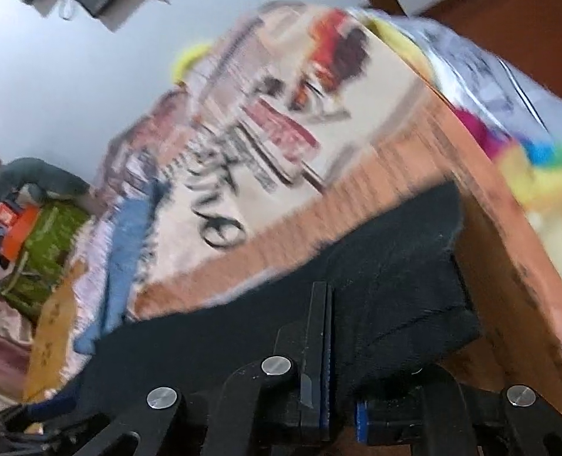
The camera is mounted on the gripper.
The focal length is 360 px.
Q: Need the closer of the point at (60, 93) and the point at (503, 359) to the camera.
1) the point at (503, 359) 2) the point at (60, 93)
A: 1
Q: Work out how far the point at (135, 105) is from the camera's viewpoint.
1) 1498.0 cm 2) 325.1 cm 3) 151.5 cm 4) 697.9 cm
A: 3
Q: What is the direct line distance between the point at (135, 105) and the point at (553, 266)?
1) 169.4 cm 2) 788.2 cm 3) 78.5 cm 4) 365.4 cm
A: 1
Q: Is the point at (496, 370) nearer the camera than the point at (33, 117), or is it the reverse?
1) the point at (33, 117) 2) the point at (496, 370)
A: 2
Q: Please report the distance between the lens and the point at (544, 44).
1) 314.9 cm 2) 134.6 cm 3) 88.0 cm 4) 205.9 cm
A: 3
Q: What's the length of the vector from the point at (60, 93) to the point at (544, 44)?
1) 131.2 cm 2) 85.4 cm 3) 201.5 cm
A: 3
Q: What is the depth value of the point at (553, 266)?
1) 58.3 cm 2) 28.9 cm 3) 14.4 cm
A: 3
